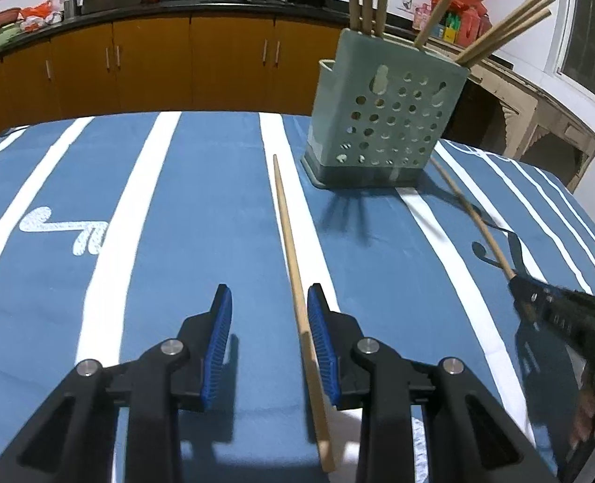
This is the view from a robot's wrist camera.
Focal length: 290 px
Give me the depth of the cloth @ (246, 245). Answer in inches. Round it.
That's 8 inches.

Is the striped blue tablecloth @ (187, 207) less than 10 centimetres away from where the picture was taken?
No.

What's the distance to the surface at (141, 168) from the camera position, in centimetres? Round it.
The depth is 24 centimetres.

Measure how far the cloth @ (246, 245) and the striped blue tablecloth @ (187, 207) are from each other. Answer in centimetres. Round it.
Straight line: 6 centimetres.

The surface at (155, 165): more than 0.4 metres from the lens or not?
No.

